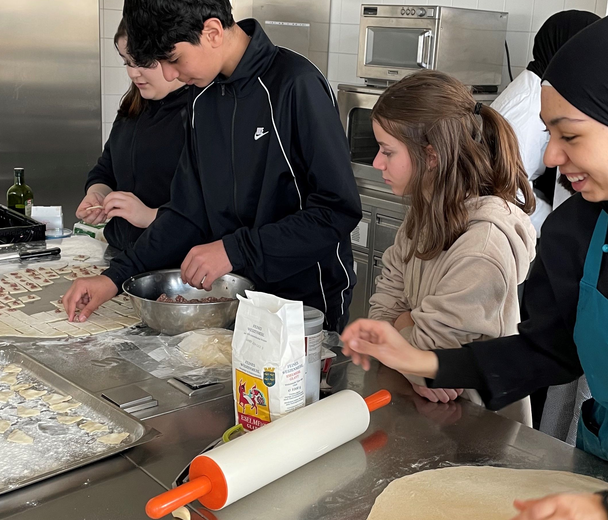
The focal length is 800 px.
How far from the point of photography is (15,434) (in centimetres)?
125

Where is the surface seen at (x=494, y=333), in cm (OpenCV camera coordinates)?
(37, 14, 156)

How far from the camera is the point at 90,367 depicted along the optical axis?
155 centimetres

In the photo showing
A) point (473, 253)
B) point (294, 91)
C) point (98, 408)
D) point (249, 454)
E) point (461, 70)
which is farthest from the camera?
point (461, 70)

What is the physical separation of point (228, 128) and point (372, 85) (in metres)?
1.99

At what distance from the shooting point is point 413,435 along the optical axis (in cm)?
132

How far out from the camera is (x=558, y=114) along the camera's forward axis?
1082 millimetres

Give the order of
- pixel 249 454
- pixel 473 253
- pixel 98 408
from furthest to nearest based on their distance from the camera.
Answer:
pixel 473 253 → pixel 98 408 → pixel 249 454

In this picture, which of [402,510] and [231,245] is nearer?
[402,510]

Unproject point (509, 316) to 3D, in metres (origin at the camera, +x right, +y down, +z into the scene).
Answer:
(0.43, 0.12, 1.66)

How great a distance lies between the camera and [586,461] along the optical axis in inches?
49.1

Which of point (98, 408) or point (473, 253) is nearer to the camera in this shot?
point (98, 408)

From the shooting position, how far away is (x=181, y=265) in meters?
1.93

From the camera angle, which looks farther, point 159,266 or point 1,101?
point 1,101

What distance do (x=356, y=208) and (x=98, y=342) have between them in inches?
26.8

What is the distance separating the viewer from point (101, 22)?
4.43 metres

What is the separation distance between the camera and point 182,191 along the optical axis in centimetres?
214

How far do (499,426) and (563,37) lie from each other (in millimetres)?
2094

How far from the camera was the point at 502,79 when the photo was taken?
12.3 ft

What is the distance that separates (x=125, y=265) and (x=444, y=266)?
82 cm

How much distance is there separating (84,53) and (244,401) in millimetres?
3280

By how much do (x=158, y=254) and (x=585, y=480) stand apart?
124 cm

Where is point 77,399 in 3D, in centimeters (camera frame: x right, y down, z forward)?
(-39, 24, 139)
